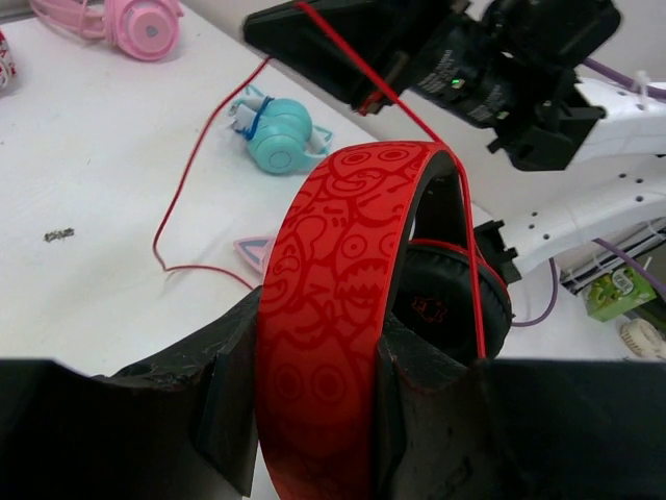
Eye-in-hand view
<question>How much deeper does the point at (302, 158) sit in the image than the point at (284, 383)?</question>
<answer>Approx. 513 millimetres.</answer>
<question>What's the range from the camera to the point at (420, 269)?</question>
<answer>Approx. 214 millimetres.</answer>
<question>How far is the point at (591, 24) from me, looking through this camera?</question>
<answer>Approx. 267 millimetres.</answer>
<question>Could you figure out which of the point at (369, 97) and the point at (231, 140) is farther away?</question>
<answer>The point at (231, 140).</answer>
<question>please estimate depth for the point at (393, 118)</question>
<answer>Approx. 801 millimetres.</answer>
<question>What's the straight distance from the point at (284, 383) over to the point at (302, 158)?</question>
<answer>Approx. 544 millimetres.</answer>
